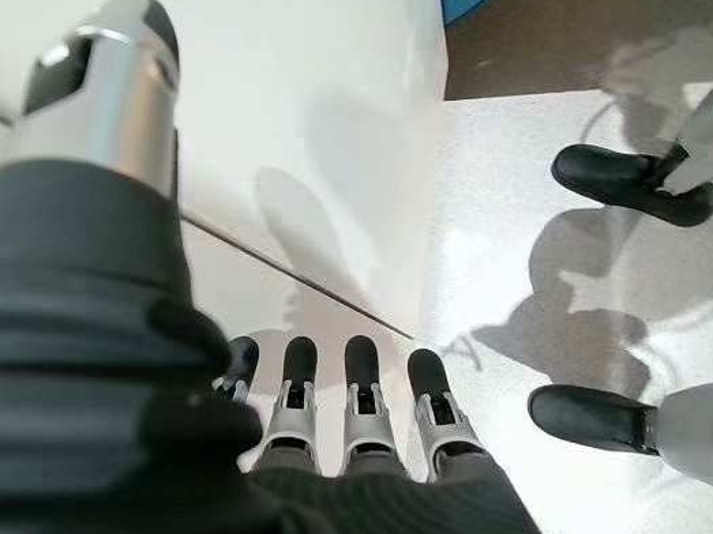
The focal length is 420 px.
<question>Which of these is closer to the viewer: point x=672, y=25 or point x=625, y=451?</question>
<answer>point x=625, y=451</answer>
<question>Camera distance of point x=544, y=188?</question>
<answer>0.651 meters</answer>
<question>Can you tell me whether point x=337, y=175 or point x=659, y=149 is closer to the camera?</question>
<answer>point x=337, y=175</answer>
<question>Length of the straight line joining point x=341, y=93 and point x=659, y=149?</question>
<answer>0.559 meters</answer>
